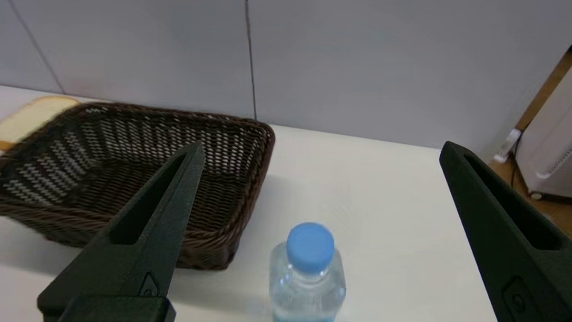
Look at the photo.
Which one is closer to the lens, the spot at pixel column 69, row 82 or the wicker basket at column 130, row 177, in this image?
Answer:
the wicker basket at column 130, row 177
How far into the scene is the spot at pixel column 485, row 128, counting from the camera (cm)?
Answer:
~48.1 cm
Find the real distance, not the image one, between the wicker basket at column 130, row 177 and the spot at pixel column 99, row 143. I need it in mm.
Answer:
~71 mm
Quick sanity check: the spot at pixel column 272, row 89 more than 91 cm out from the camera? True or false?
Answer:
false
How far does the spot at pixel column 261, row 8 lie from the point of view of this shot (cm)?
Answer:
~42.7 cm
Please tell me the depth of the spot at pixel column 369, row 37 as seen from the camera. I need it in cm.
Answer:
~42.4 cm
